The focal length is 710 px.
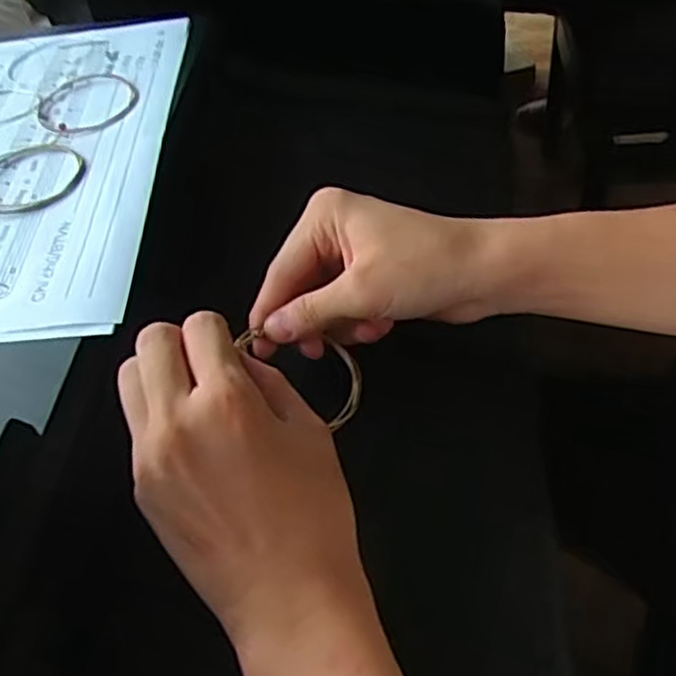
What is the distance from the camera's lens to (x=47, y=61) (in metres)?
0.498

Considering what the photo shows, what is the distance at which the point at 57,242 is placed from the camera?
0.365 m

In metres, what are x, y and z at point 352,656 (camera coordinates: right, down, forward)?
(0.005, 0.108, 0.241)

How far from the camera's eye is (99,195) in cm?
38.9

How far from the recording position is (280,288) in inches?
14.10

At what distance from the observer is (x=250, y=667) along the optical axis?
25.3 centimetres

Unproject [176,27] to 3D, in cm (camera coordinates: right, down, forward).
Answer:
(-11.7, -22.5, 51.3)

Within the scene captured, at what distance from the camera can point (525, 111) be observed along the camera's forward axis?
5.718 feet

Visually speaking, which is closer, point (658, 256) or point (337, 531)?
point (337, 531)

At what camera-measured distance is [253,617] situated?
0.845 feet

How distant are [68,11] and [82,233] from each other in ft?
1.658

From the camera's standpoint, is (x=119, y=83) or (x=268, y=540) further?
(x=119, y=83)

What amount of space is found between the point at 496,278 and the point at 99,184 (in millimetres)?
224

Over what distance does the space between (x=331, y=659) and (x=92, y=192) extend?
27.8 centimetres

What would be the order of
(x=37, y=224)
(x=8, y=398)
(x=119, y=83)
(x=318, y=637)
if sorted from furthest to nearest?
1. (x=119, y=83)
2. (x=37, y=224)
3. (x=8, y=398)
4. (x=318, y=637)

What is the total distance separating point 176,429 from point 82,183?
0.203 meters

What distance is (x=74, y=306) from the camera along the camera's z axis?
0.330 m

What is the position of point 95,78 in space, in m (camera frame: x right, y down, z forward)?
(-0.163, -0.174, 0.477)

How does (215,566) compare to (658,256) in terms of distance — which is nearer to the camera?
(215,566)

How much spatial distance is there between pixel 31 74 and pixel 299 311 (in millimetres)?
292

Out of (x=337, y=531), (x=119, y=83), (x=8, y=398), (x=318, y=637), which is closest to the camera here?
(x=318, y=637)

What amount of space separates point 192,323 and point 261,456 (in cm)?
6.4

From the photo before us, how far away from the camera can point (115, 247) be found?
1.181 feet
